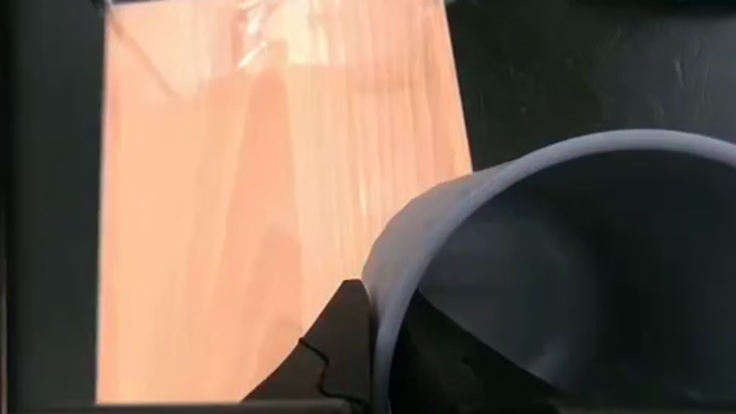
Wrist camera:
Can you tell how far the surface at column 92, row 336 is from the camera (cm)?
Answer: 27.5
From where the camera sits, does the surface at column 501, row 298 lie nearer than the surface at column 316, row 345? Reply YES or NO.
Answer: NO.
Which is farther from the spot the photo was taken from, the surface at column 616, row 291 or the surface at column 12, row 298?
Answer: surface at column 12, row 298
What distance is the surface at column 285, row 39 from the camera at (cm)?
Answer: 28.9
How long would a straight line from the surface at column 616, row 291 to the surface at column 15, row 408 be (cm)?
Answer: 31.2
